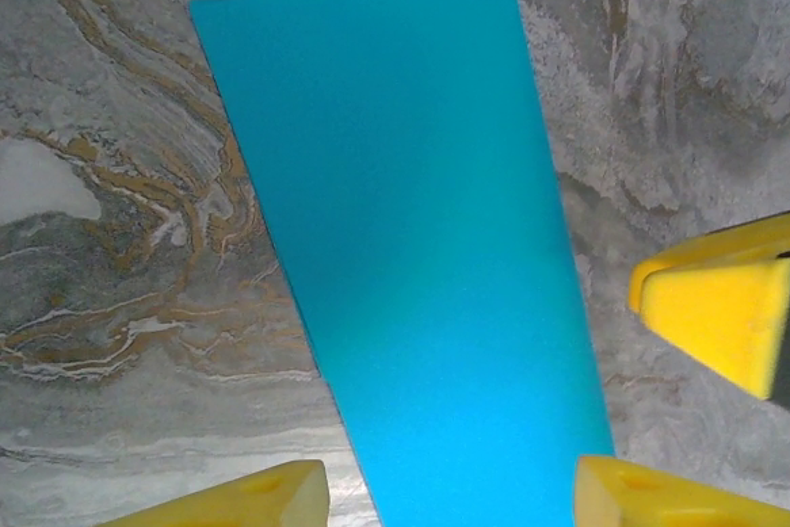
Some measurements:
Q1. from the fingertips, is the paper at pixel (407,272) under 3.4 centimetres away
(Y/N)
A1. N

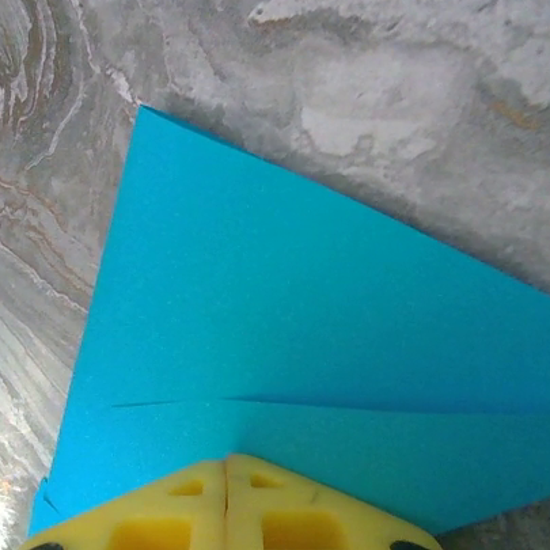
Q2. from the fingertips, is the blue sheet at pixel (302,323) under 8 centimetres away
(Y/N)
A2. Y

